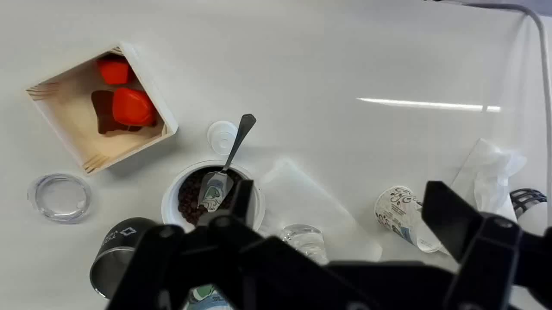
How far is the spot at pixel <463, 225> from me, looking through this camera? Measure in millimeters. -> roughly 127mm
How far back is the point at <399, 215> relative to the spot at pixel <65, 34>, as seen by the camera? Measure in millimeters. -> roughly 122mm
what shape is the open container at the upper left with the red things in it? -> it's a square, open-topped box.
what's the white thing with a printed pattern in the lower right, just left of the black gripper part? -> a patterned paper cup
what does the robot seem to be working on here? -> probably scooping dark brown beans
